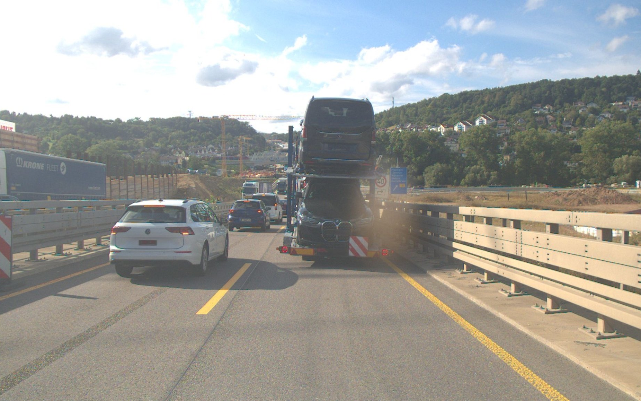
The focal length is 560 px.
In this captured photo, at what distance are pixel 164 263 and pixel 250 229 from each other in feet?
56.7

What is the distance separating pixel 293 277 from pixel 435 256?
181 inches

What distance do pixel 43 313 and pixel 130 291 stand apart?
1.83 metres

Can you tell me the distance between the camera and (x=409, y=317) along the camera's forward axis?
24.4 feet

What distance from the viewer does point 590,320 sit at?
6.85 meters

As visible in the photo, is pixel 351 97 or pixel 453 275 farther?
pixel 351 97

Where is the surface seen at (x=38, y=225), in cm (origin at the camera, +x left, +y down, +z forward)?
(625, 52, 1240)

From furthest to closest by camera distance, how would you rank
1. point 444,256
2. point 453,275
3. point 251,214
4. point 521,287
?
1. point 251,214
2. point 444,256
3. point 453,275
4. point 521,287

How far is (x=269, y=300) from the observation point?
8489 millimetres

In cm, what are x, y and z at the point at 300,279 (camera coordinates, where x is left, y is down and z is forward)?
(38, 145, 1087)

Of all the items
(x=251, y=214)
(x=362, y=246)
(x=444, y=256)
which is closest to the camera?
(x=362, y=246)

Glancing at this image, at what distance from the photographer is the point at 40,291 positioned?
930 centimetres

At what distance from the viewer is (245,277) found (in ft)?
35.8

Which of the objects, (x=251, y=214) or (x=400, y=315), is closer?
(x=400, y=315)

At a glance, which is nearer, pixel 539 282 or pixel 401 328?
pixel 401 328

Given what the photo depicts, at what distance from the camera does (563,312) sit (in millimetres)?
7334

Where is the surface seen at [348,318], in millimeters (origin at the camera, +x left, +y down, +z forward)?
(-363, 1462, 7286)

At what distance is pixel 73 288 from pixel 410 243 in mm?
11065

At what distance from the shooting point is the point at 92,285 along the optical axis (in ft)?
32.5

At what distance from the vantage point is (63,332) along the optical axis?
640 centimetres

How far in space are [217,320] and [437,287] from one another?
434cm

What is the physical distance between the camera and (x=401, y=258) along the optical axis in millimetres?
14925

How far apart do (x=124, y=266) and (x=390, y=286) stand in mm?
4875
